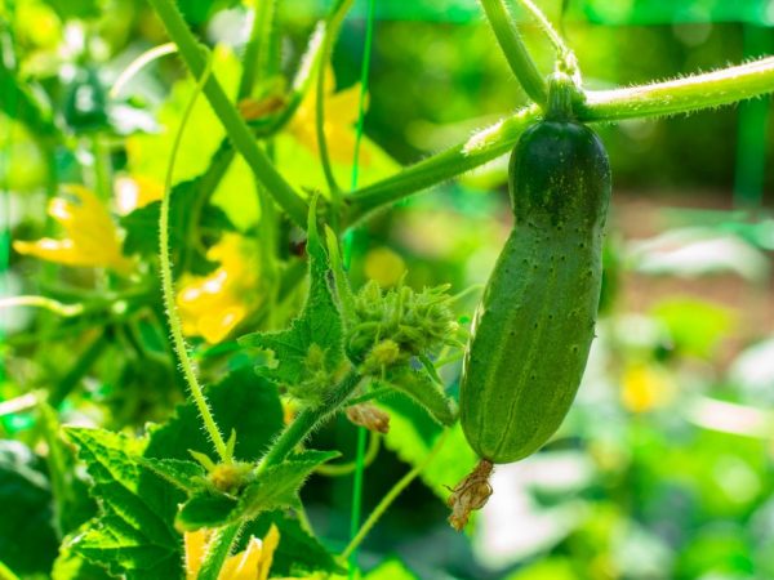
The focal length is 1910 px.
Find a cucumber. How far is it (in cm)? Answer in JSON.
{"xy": [539, 294], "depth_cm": 54.2}
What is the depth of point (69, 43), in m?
0.816
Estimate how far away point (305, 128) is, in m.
0.727
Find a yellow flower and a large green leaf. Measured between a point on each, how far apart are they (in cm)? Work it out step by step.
Yellow flower: pixel (80, 233), depth ≈ 72.4 cm
Large green leaf: pixel (308, 333), depth ≈ 53.8 cm
Gap across the image ≈ 10.0 cm
Depth gap = 72.4 − 53.8 = 18.6 cm
Straight-line distance = √(gap across the image² + depth gap²) = √(10.0² + 18.6²) = 21.1 cm
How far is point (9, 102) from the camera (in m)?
0.749
